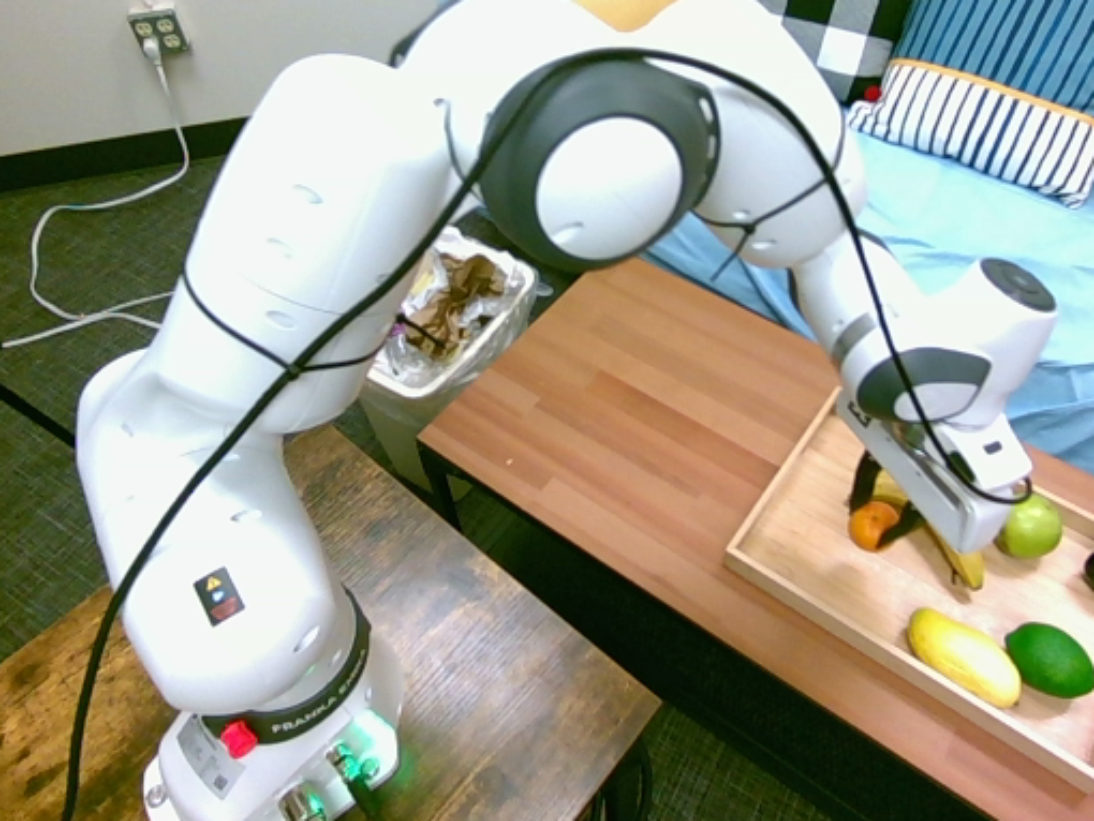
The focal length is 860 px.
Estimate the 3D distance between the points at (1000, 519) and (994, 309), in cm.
21.3
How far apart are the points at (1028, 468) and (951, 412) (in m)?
0.124
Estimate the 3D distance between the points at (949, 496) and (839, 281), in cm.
24.0
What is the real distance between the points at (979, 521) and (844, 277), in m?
0.255
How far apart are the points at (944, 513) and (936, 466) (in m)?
0.045
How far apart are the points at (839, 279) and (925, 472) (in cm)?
22.6
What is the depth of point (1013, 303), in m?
0.692
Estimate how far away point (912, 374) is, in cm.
68.4
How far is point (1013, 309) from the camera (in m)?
0.691
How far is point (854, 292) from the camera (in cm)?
74.4
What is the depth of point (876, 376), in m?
0.700
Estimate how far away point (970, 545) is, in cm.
79.8
